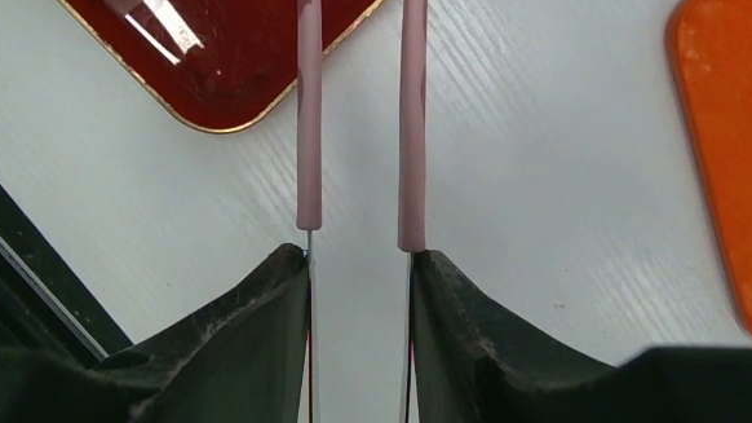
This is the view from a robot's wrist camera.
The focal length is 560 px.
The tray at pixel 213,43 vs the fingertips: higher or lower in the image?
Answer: higher
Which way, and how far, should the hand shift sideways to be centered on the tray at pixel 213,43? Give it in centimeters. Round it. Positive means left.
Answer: +7
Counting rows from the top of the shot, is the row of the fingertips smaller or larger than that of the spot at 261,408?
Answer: smaller
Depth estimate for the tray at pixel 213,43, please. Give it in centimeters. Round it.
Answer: 25
